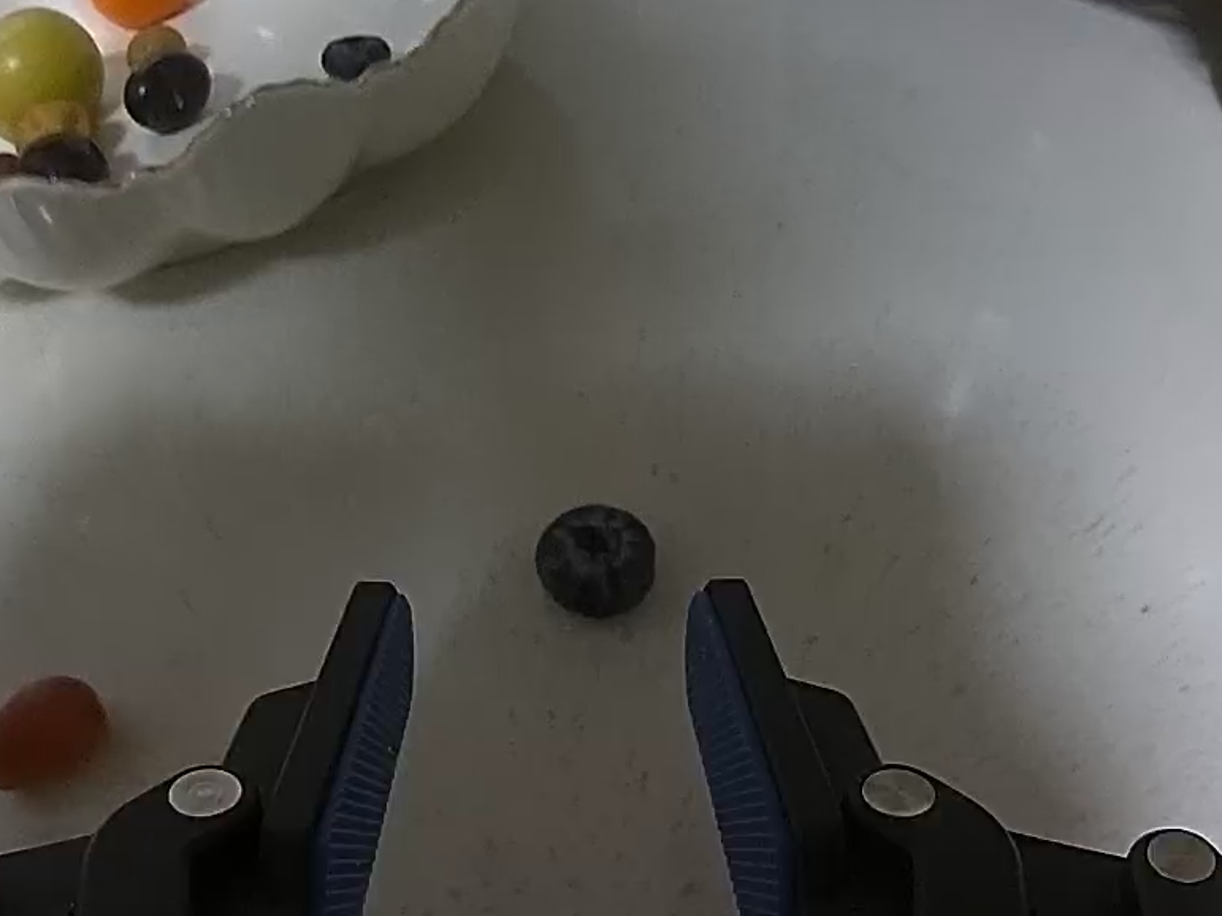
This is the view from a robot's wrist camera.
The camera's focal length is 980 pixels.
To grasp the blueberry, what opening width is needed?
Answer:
2.3 cm
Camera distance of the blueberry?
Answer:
17.9 cm
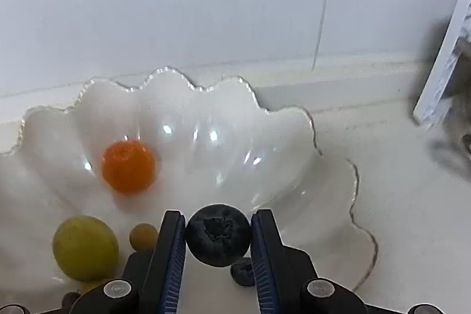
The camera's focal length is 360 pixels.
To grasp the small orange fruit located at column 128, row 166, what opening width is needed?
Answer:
4.8 cm
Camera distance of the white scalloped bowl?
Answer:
28.8 cm
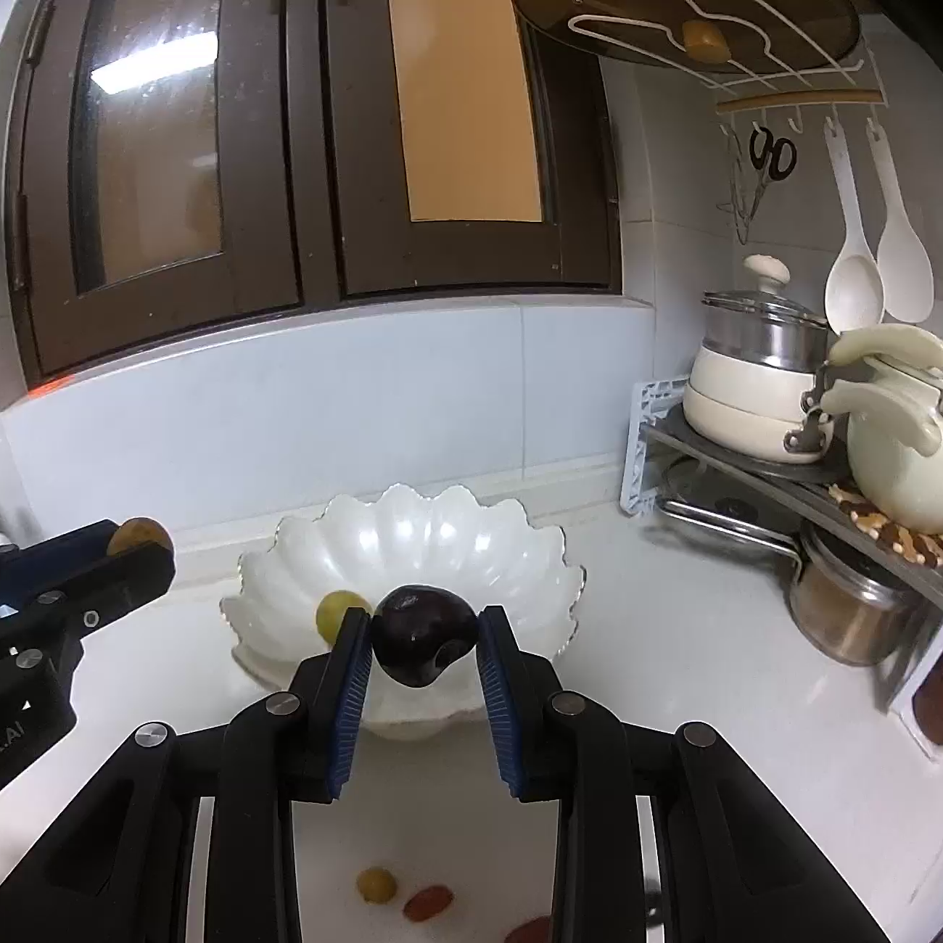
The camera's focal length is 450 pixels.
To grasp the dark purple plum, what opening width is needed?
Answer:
2.9 cm
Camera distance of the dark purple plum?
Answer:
11.1 cm
